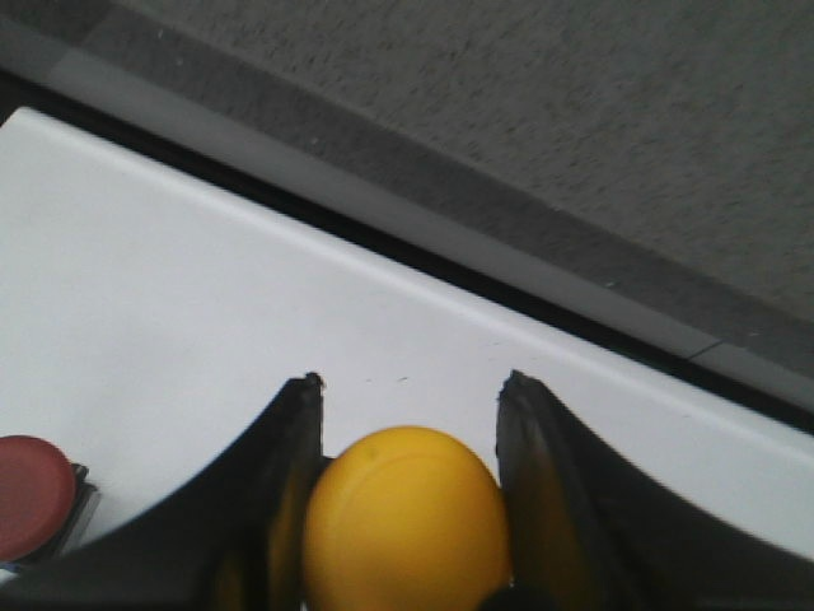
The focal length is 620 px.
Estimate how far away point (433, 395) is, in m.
0.335
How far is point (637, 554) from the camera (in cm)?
6.6
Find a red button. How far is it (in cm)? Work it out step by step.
Location: (38, 484)
Endpoints: (37, 438), (37, 547)
Span in the image = 547 − 438 = 109 px
Physical span ≈ 3.4 cm
Depth = focal length × physical span / span in the image = 620 × 3.4 / 109 = 19.3 cm
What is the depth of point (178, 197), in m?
0.344
